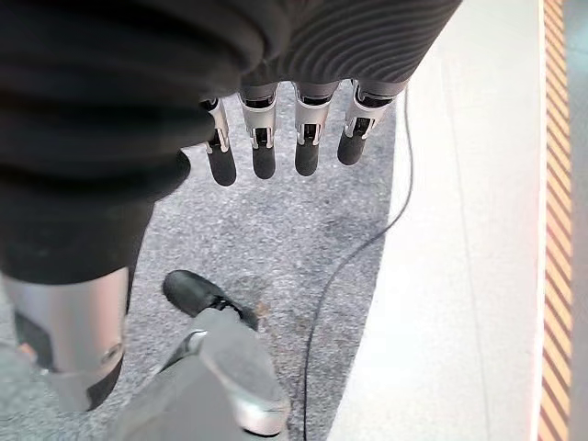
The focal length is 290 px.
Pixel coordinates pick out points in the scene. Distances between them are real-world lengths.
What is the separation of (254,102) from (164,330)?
0.49 metres

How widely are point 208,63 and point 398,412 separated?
2.216 feet

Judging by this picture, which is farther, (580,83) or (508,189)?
(580,83)

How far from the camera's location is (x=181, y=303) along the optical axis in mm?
520

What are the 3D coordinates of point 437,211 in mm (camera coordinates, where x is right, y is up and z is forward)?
(372, 60, 689)

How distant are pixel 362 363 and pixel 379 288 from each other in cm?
15.3

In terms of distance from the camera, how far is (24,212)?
0.168ft

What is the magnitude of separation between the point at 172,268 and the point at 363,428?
47.0cm

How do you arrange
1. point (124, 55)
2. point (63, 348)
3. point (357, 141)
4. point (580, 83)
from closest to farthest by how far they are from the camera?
1. point (124, 55)
2. point (63, 348)
3. point (357, 141)
4. point (580, 83)

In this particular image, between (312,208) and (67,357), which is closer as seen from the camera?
(67,357)

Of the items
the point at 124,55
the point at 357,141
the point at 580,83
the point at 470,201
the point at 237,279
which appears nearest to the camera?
the point at 124,55

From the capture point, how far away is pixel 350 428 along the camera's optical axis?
0.54 m

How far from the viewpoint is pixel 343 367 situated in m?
0.56

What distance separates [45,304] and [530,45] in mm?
1388

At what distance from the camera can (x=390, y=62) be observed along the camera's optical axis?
8.4 centimetres

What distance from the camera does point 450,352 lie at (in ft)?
1.99

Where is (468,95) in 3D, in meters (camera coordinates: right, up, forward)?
(0.523, 0.398, 0.808)

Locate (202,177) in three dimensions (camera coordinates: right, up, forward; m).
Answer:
(-0.164, 0.122, 0.597)

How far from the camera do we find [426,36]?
7.4cm

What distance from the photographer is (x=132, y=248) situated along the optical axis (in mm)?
59

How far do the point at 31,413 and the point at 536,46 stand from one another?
1613 millimetres

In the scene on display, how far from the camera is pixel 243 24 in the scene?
4.9 centimetres

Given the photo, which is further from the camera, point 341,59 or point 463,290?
point 463,290
